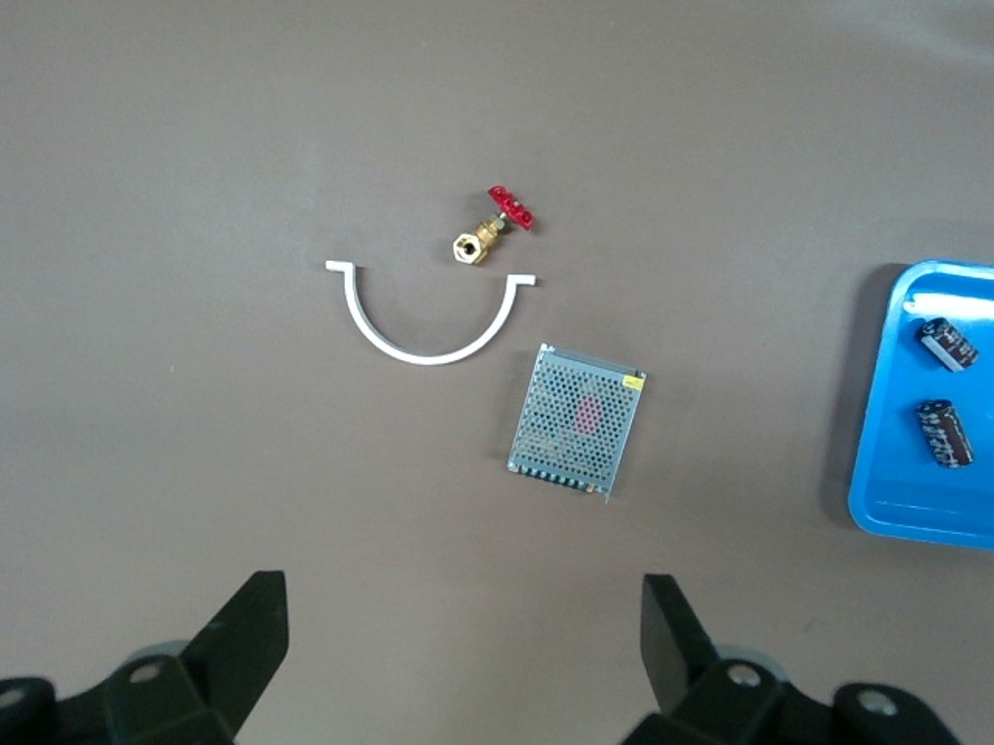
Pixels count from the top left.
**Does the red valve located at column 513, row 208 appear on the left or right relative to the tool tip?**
right

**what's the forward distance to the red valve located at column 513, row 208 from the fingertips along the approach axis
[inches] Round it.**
15 inches

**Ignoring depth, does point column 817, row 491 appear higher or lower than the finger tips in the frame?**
higher

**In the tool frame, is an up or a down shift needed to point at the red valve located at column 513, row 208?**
up

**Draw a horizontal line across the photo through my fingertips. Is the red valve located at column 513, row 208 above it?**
yes

